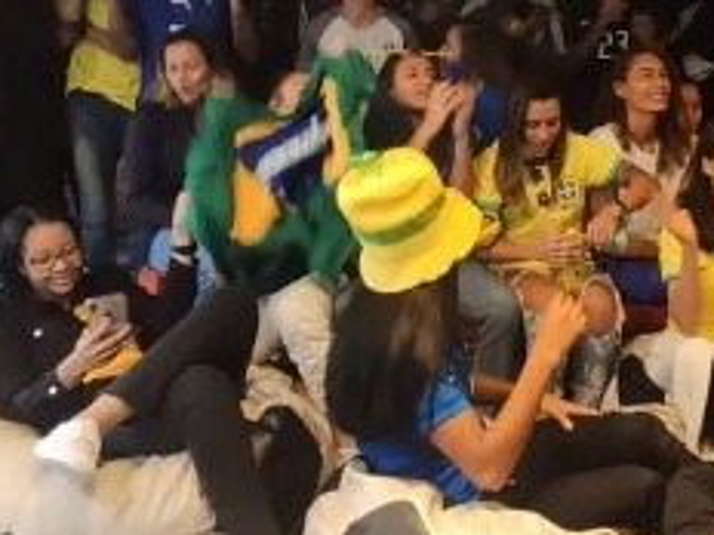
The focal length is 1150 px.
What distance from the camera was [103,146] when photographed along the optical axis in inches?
143

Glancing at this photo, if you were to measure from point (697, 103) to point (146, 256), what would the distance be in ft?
5.84

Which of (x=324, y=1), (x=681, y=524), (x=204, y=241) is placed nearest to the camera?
(x=681, y=524)

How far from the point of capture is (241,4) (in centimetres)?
357

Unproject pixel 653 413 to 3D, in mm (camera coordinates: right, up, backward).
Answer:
(669, -332, -2537)

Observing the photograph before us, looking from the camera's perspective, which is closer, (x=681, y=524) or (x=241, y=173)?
(x=681, y=524)

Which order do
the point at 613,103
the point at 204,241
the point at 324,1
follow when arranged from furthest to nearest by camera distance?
the point at 324,1 → the point at 613,103 → the point at 204,241

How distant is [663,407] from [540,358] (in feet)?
3.09

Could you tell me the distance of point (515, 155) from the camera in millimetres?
2982

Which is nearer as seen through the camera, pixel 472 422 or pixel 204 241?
pixel 472 422

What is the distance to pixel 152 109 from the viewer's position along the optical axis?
11.4ft

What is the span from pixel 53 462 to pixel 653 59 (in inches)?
75.6

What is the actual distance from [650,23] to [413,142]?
1591 mm

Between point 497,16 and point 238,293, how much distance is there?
1.64 metres

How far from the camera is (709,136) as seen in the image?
274 cm

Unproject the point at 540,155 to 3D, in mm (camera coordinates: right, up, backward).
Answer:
(487, 298, -3011)

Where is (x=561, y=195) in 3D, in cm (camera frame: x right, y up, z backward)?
(55, 19, -303)

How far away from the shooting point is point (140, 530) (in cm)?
230

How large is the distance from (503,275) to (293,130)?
651mm

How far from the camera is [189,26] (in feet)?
11.3

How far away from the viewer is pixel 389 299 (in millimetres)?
1885

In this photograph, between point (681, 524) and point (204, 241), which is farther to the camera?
point (204, 241)

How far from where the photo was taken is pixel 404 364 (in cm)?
188
